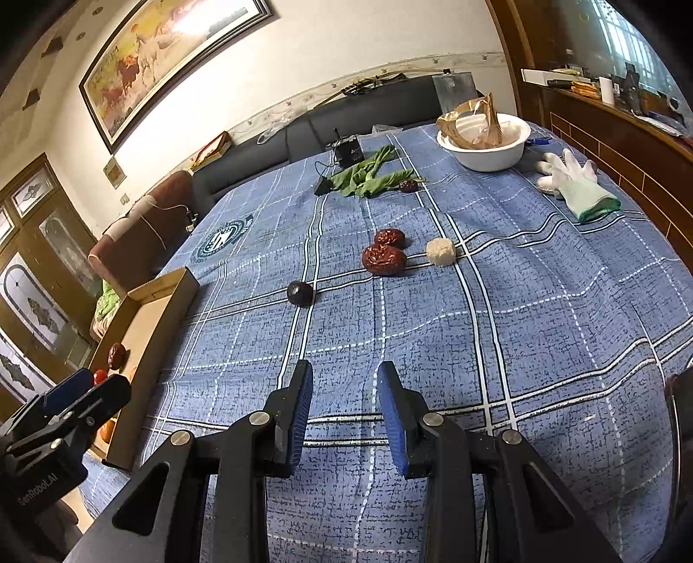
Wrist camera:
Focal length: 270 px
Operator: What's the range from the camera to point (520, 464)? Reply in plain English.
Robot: Depth: 5.1cm.
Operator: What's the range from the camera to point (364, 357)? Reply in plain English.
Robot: Depth: 19.2cm.
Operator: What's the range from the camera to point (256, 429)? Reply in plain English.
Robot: Depth: 7.1cm.
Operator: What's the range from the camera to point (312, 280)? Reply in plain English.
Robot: Depth: 27.8cm.
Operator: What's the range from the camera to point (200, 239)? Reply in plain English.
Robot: Depth: 54.1cm.
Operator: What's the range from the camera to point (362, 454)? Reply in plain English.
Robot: Depth: 14.1cm.
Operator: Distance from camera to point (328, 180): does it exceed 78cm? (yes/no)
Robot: No.
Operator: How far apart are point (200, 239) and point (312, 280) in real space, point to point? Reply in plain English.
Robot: 41.2cm
